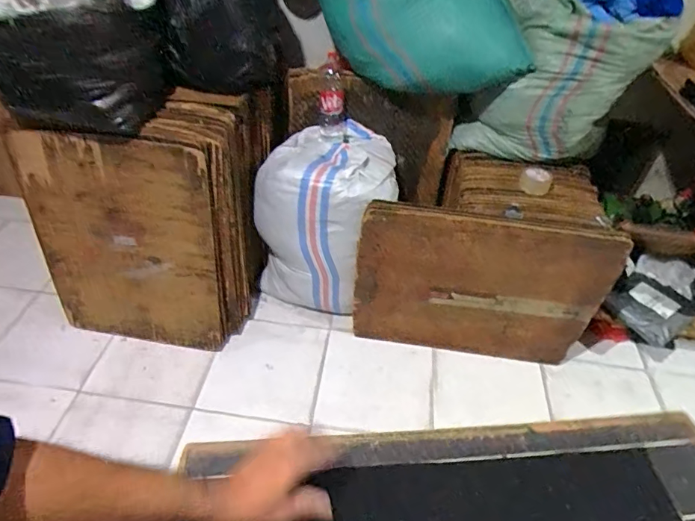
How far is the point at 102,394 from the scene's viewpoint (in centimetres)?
158.6

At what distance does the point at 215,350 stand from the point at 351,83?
109.4cm

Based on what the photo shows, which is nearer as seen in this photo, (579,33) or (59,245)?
(579,33)

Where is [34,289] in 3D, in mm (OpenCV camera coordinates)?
(-1279, 120, 1849)

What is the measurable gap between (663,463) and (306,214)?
109.8 centimetres

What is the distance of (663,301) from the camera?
1.707 meters

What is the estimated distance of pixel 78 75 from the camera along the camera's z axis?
115.0cm

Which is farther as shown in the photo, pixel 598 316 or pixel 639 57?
pixel 598 316

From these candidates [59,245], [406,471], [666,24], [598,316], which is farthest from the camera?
[598,316]

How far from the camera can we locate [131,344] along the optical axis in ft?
5.614

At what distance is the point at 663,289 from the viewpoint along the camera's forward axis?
172.9 cm

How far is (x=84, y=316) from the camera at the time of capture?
1718 mm

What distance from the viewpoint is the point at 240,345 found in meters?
1.697

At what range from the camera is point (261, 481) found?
0.531 metres

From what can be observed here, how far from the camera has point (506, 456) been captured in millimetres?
676

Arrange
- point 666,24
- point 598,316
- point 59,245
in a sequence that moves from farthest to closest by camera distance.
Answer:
1. point 598,316
2. point 59,245
3. point 666,24

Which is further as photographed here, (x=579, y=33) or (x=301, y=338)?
(x=301, y=338)

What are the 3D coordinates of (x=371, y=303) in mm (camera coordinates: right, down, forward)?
(88, 160, 1687)

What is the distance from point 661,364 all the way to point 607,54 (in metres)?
1.187

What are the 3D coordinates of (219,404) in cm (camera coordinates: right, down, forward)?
(-42.7, 47.9, 151.0)

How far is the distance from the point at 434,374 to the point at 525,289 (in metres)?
0.464

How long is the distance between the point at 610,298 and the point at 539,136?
697 millimetres

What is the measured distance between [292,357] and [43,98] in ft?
3.599
